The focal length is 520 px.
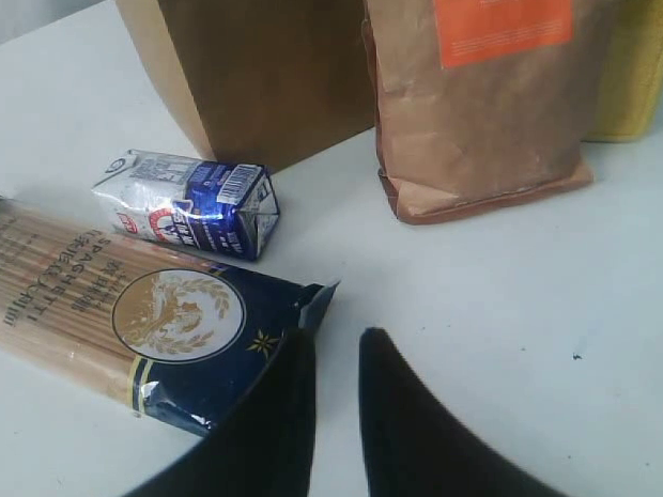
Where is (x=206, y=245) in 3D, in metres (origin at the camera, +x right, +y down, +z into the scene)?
(-0.073, -0.002, 0.308)

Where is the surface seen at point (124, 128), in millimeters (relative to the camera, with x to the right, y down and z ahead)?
(-176, -102, 445)

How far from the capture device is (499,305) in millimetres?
273

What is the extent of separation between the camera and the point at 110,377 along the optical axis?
0.828ft

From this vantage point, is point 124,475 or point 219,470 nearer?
point 219,470

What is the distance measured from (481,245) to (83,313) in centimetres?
21.8

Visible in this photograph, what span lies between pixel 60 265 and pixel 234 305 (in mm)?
113

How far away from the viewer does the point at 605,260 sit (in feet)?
0.929

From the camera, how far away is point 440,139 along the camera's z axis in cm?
27.3

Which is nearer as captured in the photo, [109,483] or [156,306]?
[109,483]

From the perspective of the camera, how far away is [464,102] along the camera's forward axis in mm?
261

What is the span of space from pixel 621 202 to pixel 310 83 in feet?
0.664

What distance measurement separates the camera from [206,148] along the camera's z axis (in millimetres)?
347

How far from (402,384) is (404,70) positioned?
0.637 ft

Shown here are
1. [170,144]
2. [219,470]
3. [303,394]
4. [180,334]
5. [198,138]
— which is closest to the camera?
[219,470]

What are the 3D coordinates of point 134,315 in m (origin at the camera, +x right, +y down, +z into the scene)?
(-0.099, 0.034, 0.266)

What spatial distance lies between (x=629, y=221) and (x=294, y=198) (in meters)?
0.201

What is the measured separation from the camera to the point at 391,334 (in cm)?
27.0

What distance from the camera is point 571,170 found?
31.3cm

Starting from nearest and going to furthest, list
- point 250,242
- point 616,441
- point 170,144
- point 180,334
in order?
point 616,441
point 180,334
point 250,242
point 170,144

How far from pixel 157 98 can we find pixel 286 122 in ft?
0.604

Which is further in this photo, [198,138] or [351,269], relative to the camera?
[198,138]

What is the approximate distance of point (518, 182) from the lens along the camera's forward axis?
0.301m
